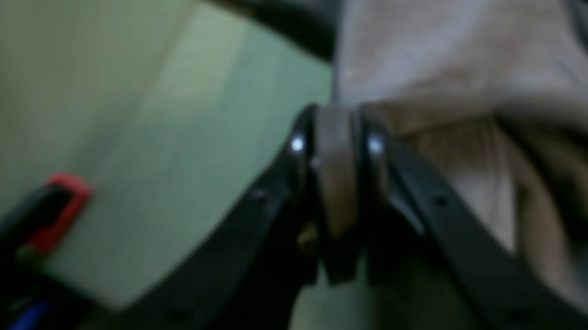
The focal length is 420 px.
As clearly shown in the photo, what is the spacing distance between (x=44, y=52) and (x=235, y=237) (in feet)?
0.637

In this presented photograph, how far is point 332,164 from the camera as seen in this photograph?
100 mm

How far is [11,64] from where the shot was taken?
0.732 ft

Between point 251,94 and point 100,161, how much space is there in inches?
2.94

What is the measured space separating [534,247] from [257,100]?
0.439 ft

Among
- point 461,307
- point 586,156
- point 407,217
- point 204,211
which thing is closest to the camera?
point 461,307

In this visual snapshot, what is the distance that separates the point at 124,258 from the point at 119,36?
10.6 cm

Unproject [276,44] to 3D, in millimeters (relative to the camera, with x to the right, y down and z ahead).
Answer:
(-7, -58, 207)

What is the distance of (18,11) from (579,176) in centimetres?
26.8

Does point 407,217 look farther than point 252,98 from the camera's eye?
No

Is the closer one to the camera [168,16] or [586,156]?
[586,156]

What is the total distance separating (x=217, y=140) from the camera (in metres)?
0.200

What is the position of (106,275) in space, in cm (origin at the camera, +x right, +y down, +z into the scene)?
(-8.0, 4.8, 19.6)

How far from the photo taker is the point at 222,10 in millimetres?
216

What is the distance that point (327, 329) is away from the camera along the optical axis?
0.565 feet

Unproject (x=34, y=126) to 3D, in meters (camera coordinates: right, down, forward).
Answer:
(-0.119, -0.018, 0.214)

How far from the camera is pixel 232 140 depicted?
0.199 m

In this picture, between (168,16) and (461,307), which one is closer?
(461,307)

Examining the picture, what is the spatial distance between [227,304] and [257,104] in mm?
147

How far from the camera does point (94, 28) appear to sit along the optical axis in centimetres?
22.2

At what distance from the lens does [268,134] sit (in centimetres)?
19.7

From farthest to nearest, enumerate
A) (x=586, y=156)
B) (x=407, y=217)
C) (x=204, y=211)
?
1. (x=204, y=211)
2. (x=586, y=156)
3. (x=407, y=217)

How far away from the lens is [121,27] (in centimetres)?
22.0
